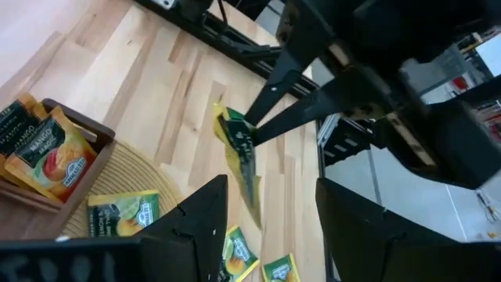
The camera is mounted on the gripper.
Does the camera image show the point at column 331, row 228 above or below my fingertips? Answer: Below.
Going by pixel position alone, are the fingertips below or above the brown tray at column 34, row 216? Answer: Above.
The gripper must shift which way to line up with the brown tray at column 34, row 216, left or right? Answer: Left.
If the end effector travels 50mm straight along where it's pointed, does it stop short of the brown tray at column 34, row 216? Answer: yes
